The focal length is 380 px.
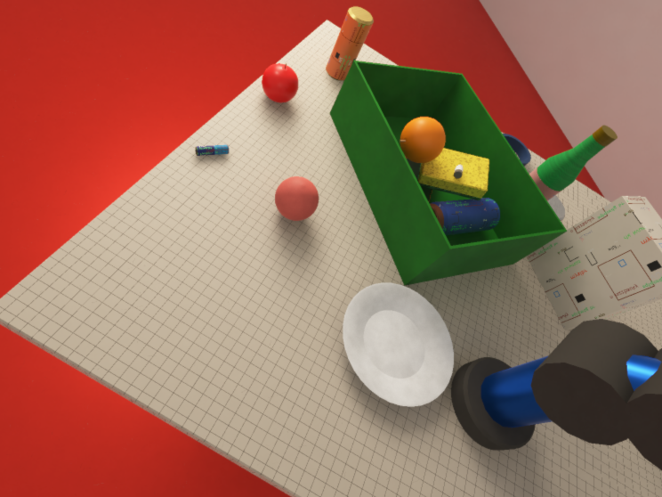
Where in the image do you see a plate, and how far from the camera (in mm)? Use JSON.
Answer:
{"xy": [398, 344], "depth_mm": 549}

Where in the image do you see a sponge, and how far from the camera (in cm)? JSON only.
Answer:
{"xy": [445, 177], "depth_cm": 64.5}

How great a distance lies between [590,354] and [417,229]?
25.9cm

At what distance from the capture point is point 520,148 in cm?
92.7

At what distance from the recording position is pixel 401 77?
2.394 ft

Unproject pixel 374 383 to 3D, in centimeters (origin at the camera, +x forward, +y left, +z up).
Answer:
(49.4, -5.5, -17.3)

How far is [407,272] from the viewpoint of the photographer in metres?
0.599

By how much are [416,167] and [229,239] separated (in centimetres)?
37.6

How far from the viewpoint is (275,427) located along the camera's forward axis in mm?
440

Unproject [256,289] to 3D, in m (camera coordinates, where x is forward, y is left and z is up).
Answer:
(0.516, 0.101, -0.055)

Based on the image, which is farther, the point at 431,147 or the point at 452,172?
the point at 452,172

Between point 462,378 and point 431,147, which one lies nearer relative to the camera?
point 462,378

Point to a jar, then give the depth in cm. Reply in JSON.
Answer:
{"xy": [466, 215], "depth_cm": 65.8}

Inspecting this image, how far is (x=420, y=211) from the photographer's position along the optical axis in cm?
55.7

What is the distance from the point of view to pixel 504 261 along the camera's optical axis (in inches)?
27.00

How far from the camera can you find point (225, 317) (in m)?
0.481

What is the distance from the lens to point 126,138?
5.422ft

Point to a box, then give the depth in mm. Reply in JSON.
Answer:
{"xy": [609, 263], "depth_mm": 621}

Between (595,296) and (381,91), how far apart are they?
1.720 feet

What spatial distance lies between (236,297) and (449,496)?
36.1cm
